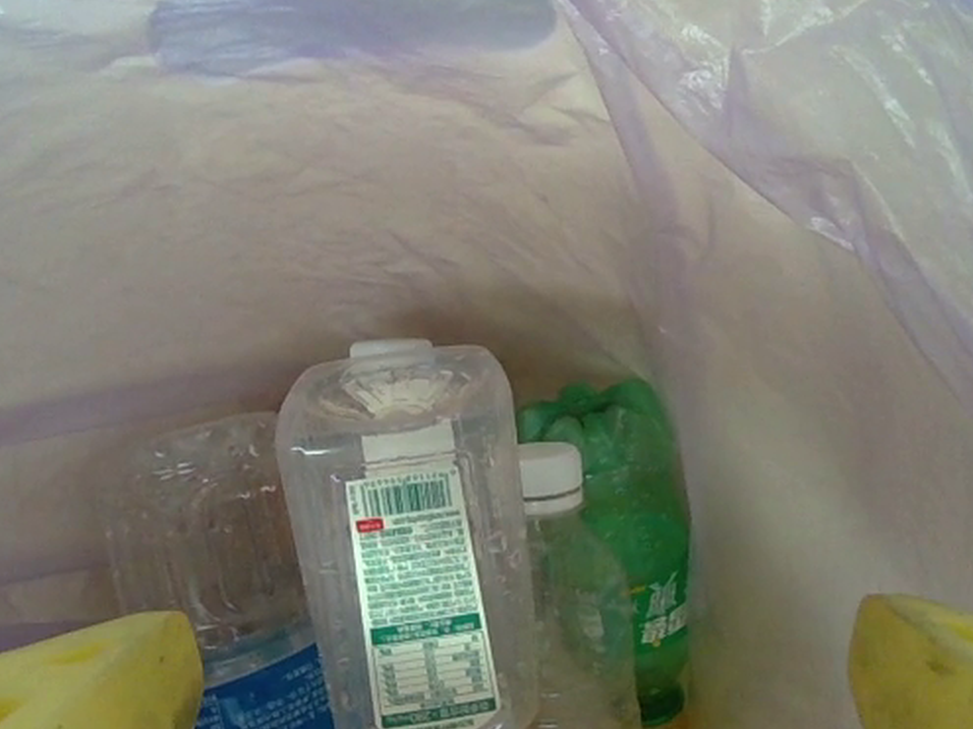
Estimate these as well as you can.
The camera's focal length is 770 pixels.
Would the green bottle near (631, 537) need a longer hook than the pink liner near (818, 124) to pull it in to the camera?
yes
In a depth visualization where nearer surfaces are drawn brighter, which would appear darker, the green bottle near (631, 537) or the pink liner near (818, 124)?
the green bottle
